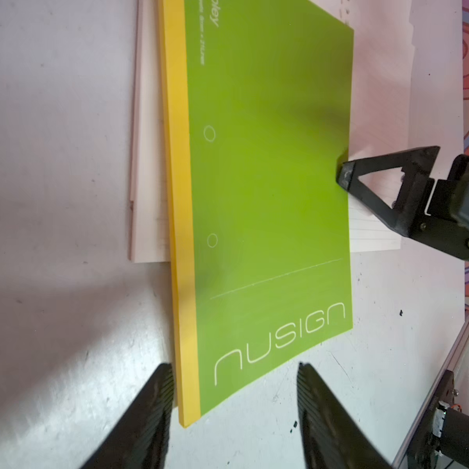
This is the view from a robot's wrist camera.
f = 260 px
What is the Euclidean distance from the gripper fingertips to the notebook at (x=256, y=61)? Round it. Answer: 6 in.
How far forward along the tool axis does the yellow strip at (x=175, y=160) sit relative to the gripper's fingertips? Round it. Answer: 2 in.
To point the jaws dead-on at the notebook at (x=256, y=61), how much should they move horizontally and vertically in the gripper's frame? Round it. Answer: Right by 1 in, up by 4 in.
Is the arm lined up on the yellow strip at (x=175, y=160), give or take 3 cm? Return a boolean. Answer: False
